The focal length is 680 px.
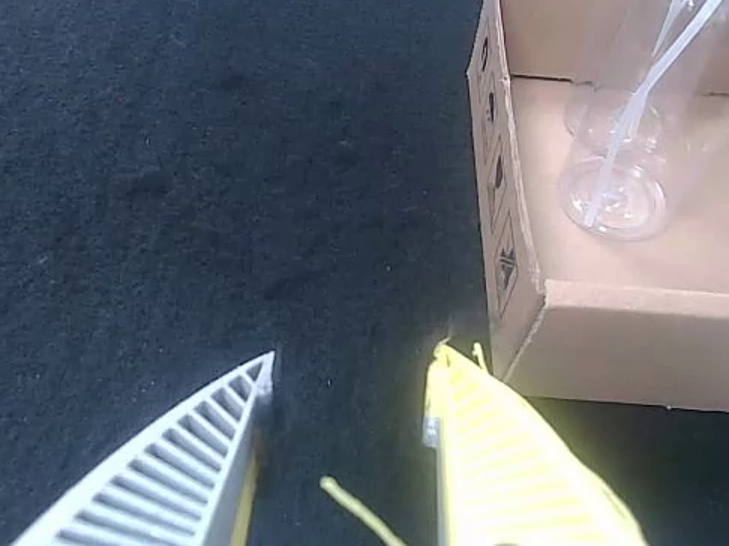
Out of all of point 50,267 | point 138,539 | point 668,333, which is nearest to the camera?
point 138,539

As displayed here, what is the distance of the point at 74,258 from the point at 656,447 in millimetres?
181

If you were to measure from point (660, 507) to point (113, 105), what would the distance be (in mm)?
221

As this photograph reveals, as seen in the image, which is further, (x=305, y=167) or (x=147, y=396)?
(x=305, y=167)

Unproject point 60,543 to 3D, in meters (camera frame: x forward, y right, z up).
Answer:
(0.079, -0.035, -0.031)

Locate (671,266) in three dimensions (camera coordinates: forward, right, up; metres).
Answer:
(0.234, 0.104, 0.002)

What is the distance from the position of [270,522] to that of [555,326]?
8.8 cm

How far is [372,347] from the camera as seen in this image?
0.677 ft

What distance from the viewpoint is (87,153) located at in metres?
0.235

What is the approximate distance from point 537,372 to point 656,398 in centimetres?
3.8

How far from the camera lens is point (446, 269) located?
0.224 meters

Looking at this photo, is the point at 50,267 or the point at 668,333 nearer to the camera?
the point at 668,333

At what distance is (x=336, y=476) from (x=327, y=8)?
0.199 m

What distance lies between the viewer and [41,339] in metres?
0.196

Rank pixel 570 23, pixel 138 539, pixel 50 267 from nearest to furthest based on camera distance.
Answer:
pixel 138 539 < pixel 50 267 < pixel 570 23

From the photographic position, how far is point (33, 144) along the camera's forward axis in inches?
9.23

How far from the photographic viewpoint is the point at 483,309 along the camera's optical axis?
0.216m

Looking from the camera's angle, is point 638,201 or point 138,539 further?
point 638,201

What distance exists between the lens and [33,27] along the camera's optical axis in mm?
268

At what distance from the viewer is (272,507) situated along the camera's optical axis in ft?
0.593

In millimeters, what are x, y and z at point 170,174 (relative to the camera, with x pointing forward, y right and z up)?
(234, -67, 34)

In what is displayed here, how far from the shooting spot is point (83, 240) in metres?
0.215
